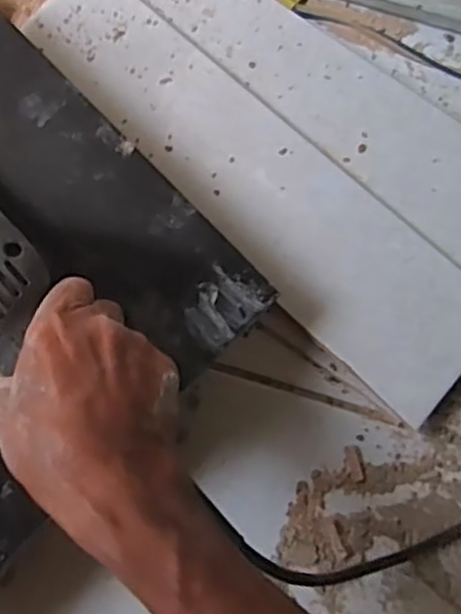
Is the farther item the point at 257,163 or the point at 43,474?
the point at 257,163

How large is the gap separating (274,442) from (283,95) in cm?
25.1

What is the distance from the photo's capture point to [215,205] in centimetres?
47.8

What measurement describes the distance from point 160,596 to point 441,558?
0.262 meters

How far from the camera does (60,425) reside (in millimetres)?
314

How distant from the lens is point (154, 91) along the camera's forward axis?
1.591 ft

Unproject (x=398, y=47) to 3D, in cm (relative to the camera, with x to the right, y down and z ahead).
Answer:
(13.5, -20.8, 53.1)

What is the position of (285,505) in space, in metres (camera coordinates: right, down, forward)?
(0.037, 0.133, 0.483)

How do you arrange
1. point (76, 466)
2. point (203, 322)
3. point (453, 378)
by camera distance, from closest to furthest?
point (76, 466) → point (203, 322) → point (453, 378)

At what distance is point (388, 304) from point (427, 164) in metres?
0.113

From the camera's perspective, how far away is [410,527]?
0.485 metres

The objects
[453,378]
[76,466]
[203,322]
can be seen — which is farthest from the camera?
[453,378]

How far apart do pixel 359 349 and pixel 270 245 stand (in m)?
0.093

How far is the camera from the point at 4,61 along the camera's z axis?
433mm

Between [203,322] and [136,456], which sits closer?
[136,456]

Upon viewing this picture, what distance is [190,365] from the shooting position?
412mm

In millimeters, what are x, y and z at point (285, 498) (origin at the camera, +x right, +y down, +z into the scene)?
(37, 128, 485)

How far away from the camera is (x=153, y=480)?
31.1cm

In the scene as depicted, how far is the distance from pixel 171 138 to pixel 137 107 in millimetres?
34

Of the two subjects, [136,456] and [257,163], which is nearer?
[136,456]

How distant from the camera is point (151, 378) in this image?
13.66 inches

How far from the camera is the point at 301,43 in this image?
0.505 m

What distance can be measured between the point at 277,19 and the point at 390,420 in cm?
30.9
